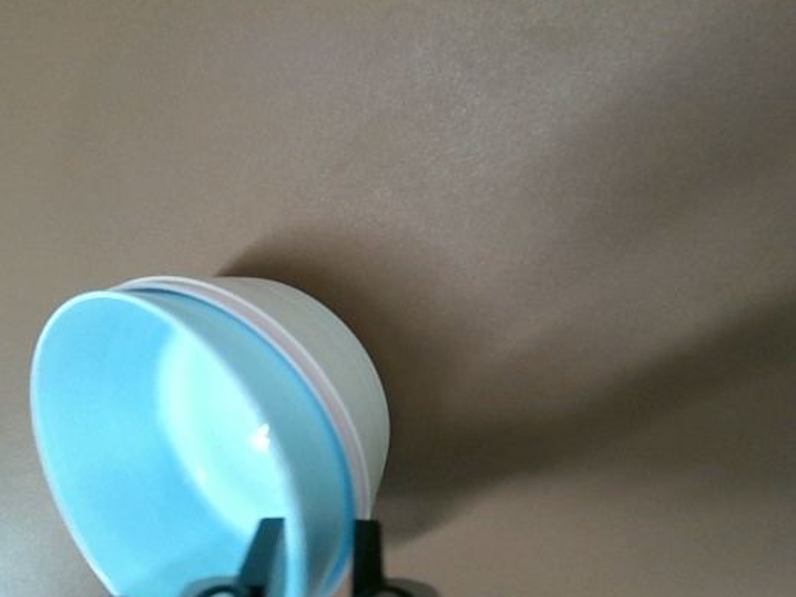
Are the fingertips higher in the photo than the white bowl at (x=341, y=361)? no
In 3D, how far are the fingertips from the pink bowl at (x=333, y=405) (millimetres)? about 42 millimetres
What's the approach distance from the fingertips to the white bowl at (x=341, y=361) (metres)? about 0.024 metres
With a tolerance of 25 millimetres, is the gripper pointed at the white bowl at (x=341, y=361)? no
